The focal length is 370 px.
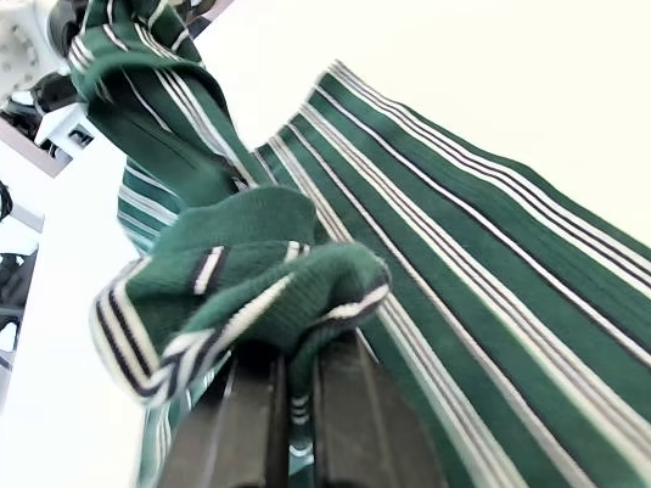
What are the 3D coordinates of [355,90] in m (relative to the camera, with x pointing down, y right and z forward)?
(-0.129, 0.025, 0.325)

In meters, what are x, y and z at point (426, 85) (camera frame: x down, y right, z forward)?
(-0.113, 0.072, 0.278)

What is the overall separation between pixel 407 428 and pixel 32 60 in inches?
13.34

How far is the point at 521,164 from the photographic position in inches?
7.68

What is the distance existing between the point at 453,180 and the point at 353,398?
6.89 inches

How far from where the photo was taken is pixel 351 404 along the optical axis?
2.34 inches

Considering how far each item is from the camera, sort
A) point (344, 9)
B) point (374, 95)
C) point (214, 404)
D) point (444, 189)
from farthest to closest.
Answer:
point (344, 9), point (374, 95), point (444, 189), point (214, 404)

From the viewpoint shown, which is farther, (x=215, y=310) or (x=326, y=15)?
(x=326, y=15)

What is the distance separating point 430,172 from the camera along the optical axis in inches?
8.78

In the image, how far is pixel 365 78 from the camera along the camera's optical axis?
1.082 ft

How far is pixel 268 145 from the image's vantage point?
1.134 ft

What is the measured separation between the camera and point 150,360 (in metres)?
0.07

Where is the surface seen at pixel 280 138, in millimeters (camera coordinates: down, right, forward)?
(-95, -41, 340)

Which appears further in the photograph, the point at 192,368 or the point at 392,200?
the point at 392,200

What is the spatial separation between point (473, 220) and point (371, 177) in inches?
3.17

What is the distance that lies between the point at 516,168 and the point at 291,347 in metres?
0.17

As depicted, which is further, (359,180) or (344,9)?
(344,9)

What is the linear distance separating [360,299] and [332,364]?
0.01 m

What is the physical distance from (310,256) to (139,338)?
0.123 ft

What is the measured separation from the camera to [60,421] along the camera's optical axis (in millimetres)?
272

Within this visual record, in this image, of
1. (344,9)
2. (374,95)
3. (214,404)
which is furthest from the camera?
(344,9)

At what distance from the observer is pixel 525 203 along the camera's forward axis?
180 mm

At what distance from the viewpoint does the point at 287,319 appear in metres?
0.07
